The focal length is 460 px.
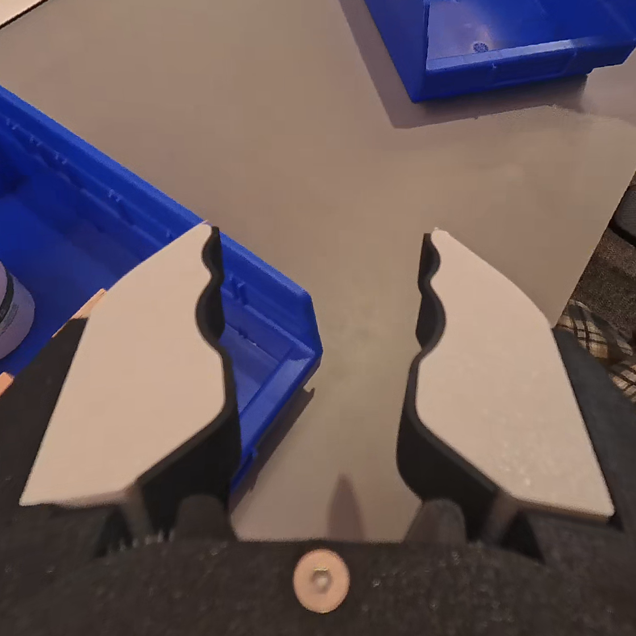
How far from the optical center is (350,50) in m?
0.421

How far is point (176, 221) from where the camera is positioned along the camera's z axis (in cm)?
24.1

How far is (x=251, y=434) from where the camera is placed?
246 millimetres

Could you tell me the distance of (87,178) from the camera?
0.271m

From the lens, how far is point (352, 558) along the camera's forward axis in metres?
0.054

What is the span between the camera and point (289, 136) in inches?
15.02

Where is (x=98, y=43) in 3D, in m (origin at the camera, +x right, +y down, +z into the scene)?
(-0.211, -0.266, 0.414)

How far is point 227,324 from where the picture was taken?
12.67 inches

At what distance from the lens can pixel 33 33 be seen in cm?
41.6

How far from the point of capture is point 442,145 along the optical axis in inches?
15.06

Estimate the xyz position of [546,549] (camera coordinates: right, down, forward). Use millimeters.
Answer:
(28, 28, 59)
